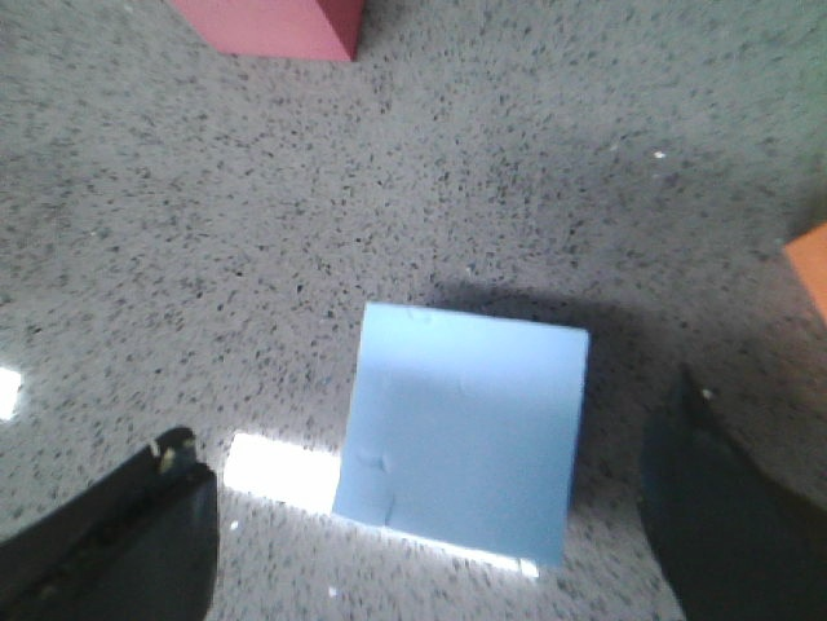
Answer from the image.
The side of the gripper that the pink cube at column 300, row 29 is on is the left.
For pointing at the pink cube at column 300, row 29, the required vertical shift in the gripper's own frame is up.
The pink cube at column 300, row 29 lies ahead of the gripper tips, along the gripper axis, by 15.8 cm.
